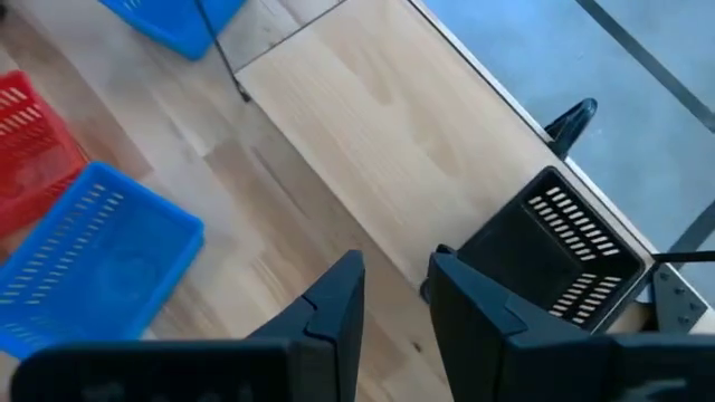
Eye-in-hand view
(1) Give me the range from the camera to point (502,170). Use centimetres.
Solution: 35.9 cm
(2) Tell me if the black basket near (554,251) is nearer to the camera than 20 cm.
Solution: no
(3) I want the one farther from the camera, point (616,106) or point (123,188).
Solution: point (616,106)
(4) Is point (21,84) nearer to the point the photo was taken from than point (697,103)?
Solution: yes
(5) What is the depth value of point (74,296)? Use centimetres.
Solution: 33.3 cm
